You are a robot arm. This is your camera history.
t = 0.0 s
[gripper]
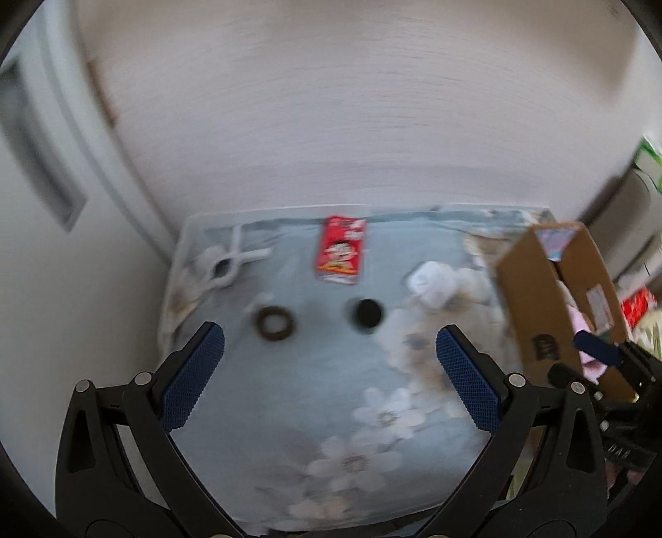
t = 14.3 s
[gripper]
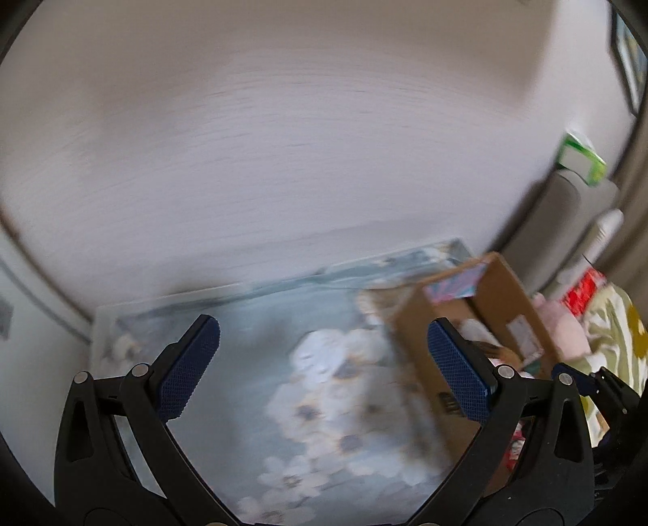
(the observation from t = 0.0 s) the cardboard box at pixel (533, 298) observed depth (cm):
25
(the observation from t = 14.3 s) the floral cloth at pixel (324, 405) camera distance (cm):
26
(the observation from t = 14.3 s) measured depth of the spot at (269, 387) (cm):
27
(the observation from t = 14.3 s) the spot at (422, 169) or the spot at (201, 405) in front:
spot at (201, 405)
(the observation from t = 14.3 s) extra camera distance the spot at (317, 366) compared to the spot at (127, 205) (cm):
9
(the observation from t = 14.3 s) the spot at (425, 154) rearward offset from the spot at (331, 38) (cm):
13
